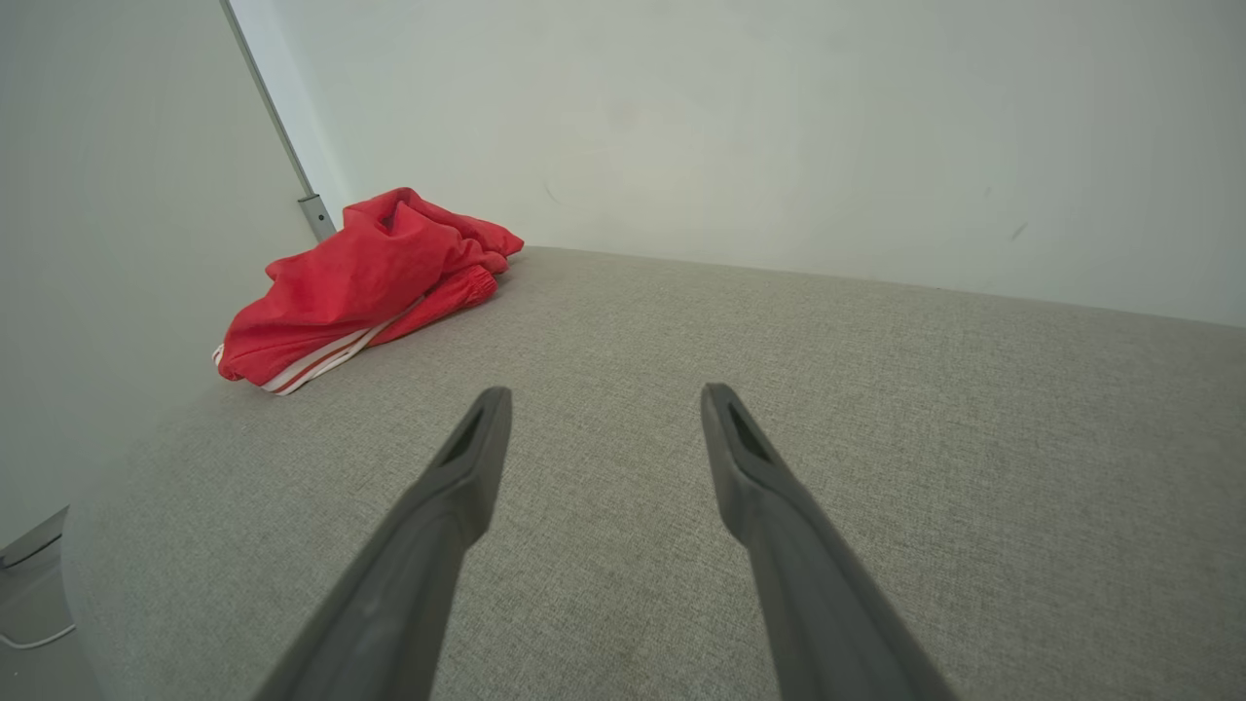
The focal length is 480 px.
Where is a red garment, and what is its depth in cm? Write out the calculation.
Position in the image: (404, 269)
Edge pixels: (222, 345), (483, 222)
Size in pixels = √((483 − 222)² + (345 − 222)²) = 289 px
True size ≈ 22.8 cm
Distance = focal length × true size ÷ size in pixels = 480 × 22.8 ÷ 289 = 37.9 cm
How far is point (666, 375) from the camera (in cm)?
27.8
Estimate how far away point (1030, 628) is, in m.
0.141
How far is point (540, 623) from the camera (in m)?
0.174
